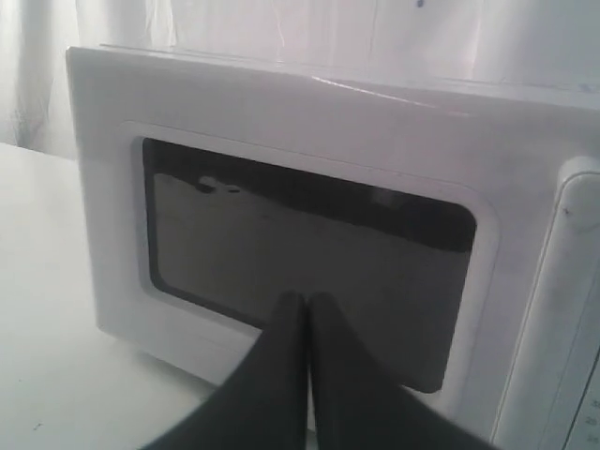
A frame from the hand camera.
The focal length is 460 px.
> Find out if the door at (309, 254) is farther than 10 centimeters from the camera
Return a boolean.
True
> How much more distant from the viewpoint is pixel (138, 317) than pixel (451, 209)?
14.5 centimeters
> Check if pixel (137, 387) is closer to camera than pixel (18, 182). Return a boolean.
True
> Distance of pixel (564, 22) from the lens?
55.0 centimeters
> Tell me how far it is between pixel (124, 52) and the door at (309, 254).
17.0 centimeters
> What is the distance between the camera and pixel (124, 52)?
28.9 centimeters
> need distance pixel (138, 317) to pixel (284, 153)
20.5 centimeters
